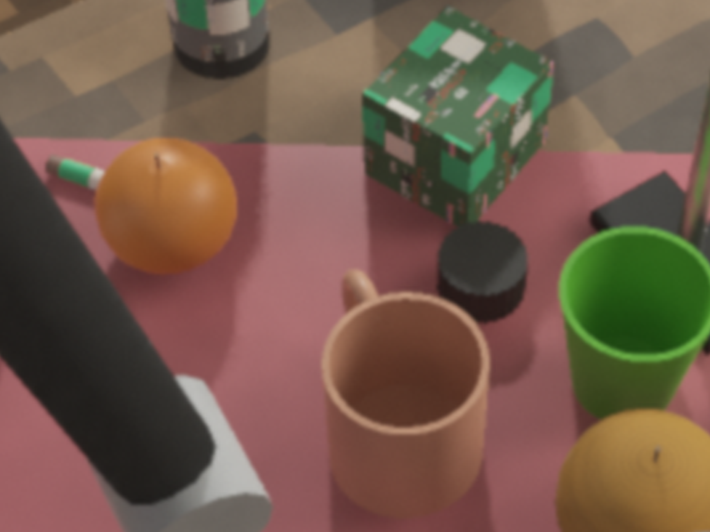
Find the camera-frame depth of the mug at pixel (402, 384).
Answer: 0.872 m
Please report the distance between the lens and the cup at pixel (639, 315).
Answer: 0.871 m
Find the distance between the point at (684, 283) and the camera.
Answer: 0.836 m
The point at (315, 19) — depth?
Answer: 1.021 m
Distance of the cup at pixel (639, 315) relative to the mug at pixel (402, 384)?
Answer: 0.124 m
